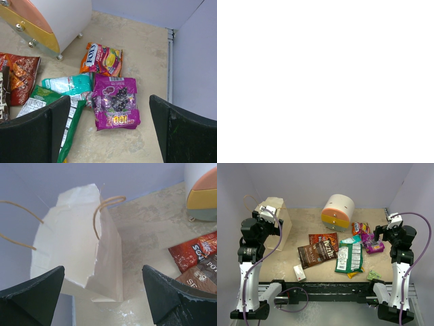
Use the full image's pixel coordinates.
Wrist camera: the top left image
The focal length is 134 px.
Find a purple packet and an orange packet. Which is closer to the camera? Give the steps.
Purple packet: at (115, 101), depth: about 40.9 cm
Orange packet: at (102, 61), depth: about 46.8 cm
Depths: 40.9 < 46.8
Closer to the camera: purple packet
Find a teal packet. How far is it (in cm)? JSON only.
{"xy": [68, 84], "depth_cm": 42.6}
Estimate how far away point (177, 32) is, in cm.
63.4
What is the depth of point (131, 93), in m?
0.413
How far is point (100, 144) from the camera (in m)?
0.409
